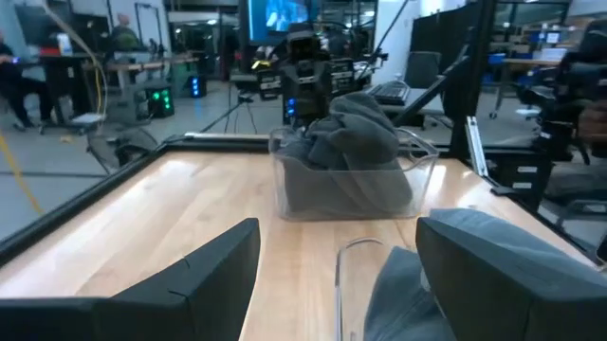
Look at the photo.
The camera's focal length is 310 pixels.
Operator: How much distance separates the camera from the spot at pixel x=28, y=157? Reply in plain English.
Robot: The spot at pixel x=28, y=157 appears at a camera distance of 3.221 meters.
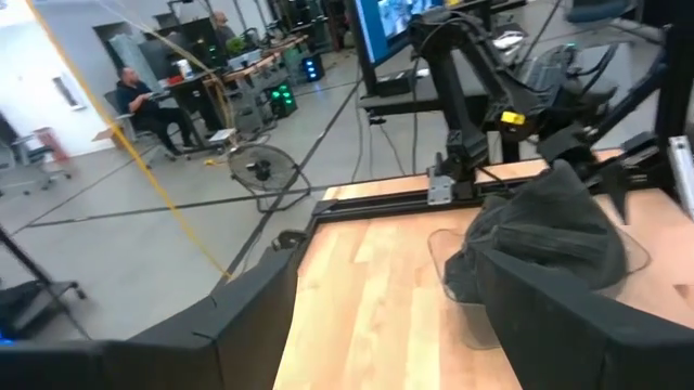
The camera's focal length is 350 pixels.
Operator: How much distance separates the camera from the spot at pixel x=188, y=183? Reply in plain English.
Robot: The spot at pixel x=188, y=183 appears at a camera distance of 4.136 meters.
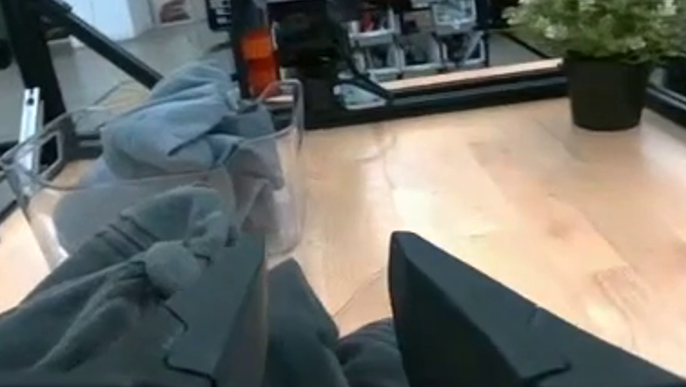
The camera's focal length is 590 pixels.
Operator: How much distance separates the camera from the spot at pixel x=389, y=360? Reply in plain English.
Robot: The spot at pixel x=389, y=360 appears at a camera distance of 0.212 meters.
